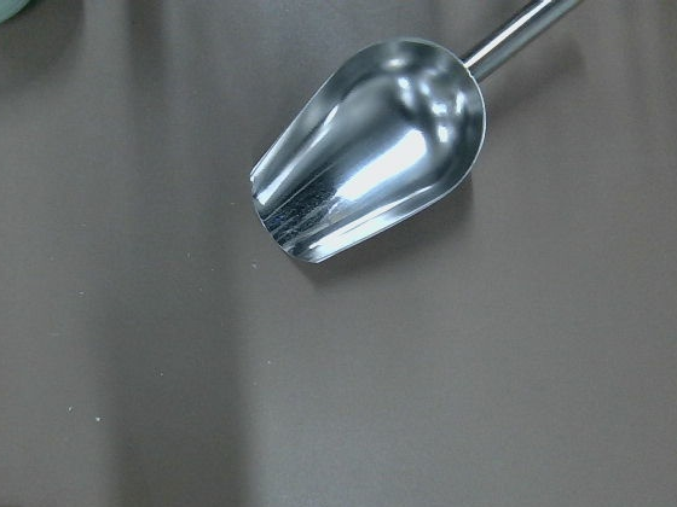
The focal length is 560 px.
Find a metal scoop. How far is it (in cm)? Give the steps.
Position in the image: (388, 135)
Edges: (359, 52), (472, 165)
Span in the image = sqrt((472 - 359)**2 + (165 - 52)**2) = 160 px
Actual span ~ 9.4 cm
Distance = focal length * actual span / span in the image = 560 * 9.4 / 160 = 32.9 cm
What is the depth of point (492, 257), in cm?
36.1
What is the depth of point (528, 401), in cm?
35.8
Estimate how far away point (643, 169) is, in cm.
35.7
